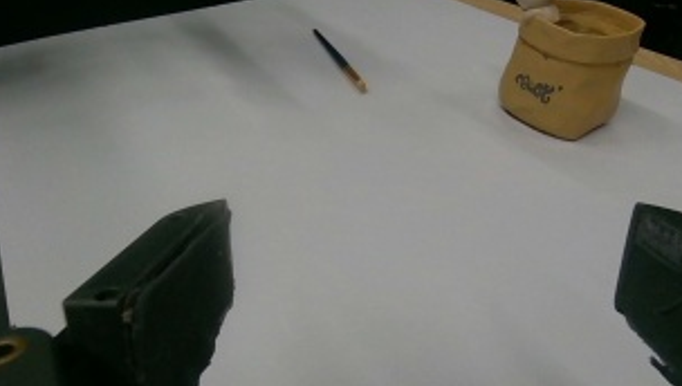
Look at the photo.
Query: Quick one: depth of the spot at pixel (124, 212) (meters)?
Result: 0.305
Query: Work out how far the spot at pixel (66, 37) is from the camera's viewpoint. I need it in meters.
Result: 0.551
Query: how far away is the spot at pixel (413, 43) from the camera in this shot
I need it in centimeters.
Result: 49.3
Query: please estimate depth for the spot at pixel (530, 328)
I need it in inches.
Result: 8.5
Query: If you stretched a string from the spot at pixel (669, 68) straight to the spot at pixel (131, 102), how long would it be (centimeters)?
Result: 51.0
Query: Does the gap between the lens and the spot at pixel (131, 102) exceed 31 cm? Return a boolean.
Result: True
